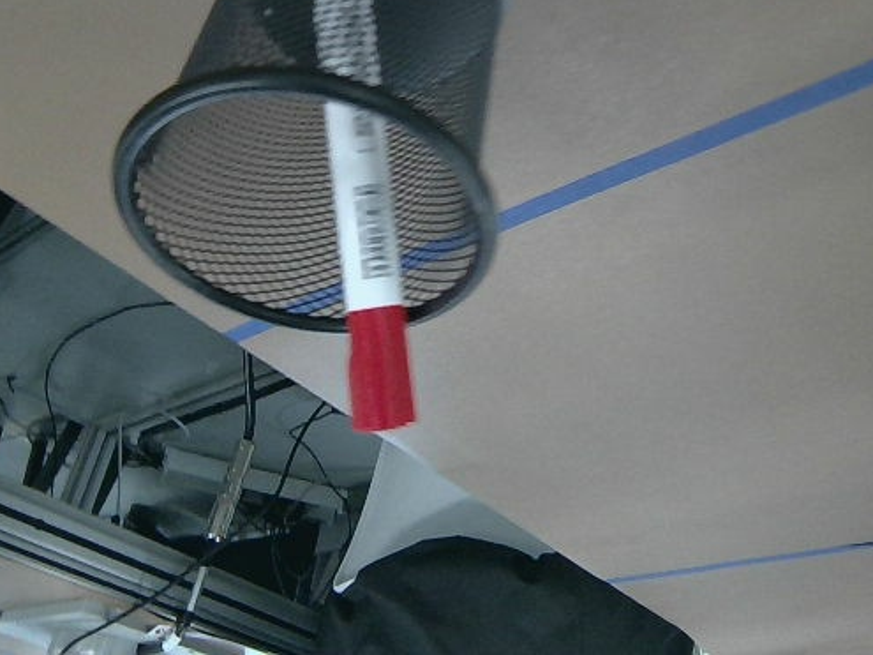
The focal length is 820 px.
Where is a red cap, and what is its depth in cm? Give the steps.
Pixel: (380, 385)
Edge pixels: (373, 309), (385, 429)
Apparent size = √((385 − 373)² + (429 − 309)²) = 121 px
Physical size ≈ 3.0 cm
Distance = focal length × physical size ÷ apparent size = 820 × 3.0 ÷ 121 = 20.3 cm
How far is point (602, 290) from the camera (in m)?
0.365
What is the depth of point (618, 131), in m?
0.293
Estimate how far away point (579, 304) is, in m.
0.375
